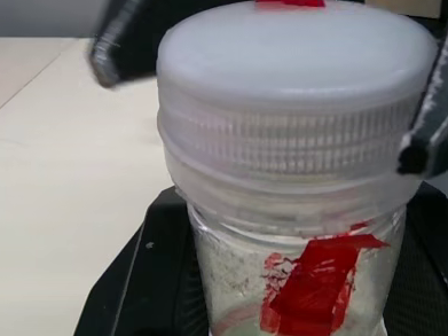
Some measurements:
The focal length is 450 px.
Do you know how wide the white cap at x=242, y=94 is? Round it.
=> 3 centimetres
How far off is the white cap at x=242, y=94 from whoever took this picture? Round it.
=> 5 centimetres
